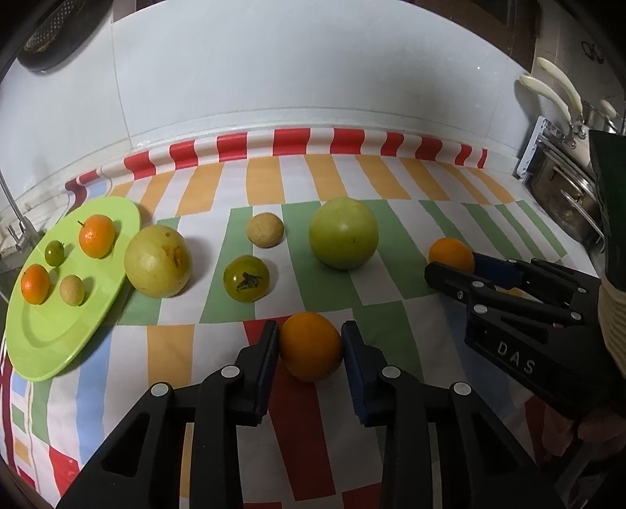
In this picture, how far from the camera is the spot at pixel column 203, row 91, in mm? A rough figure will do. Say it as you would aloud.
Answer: two hundred eighteen millimetres
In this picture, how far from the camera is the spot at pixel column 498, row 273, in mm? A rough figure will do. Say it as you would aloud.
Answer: one hundred thirty-three millimetres
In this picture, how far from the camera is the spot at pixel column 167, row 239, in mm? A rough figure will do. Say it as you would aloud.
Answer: one hundred thirty-one millimetres
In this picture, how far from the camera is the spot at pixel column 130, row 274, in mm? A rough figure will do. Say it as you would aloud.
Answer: one hundred twenty-four millimetres
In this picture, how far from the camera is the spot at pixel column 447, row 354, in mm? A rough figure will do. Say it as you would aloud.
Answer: one hundred thirty-three millimetres
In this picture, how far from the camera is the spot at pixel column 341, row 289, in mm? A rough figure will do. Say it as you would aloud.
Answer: one hundred sixty-four millimetres
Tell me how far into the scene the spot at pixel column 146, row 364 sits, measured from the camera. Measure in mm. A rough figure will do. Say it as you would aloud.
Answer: one hundred eighteen millimetres
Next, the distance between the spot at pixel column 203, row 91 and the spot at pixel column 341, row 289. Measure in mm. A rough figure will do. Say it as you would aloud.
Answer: two hundred eighty-four millimetres
